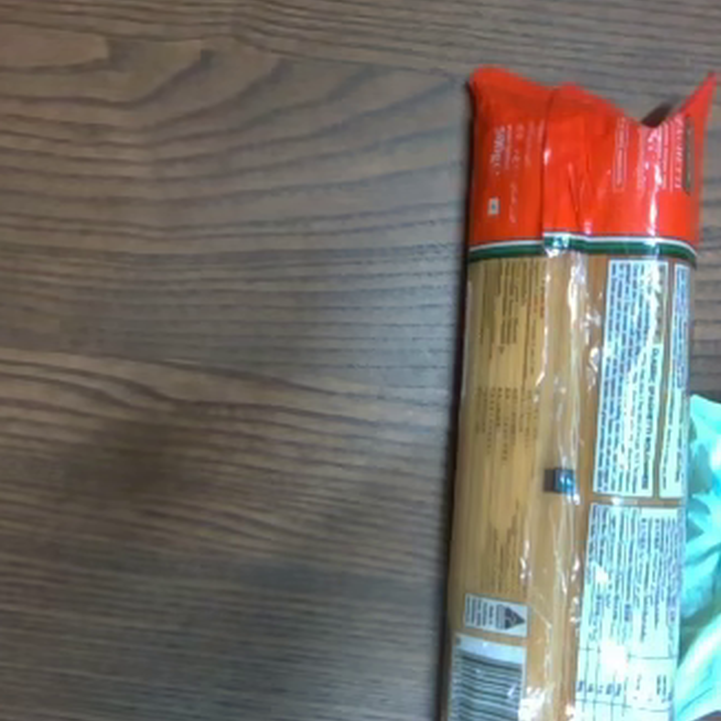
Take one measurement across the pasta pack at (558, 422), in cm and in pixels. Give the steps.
Real size: about 7.4 cm
Opposite edges: (456, 418), (687, 429)
Size in pixels = sqrt((687 - 456)^2 + (429 - 418)^2) = 231 px
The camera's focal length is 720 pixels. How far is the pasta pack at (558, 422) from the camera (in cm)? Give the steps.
Depth = focal length * real size / size in pixels = 720 * 7.4 / 231 = 23.1 cm
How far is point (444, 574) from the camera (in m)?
0.271
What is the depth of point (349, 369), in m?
0.272
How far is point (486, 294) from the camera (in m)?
0.244
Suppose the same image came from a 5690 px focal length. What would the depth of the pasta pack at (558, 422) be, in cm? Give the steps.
Depth = focal length * real size / size in pixels = 5690 * 7.4 / 231 = 182.3 cm
